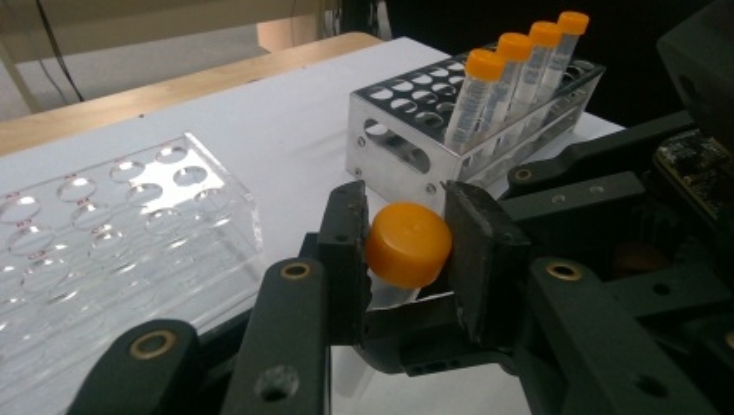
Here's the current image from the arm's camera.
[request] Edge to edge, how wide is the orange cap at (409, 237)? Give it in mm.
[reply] 20 millimetres
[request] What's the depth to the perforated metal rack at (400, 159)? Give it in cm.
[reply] 27.4 centimetres
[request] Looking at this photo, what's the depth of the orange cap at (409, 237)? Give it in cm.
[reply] 8.9 centimetres
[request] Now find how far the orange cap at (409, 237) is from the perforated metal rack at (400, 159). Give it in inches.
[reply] 7.5 inches
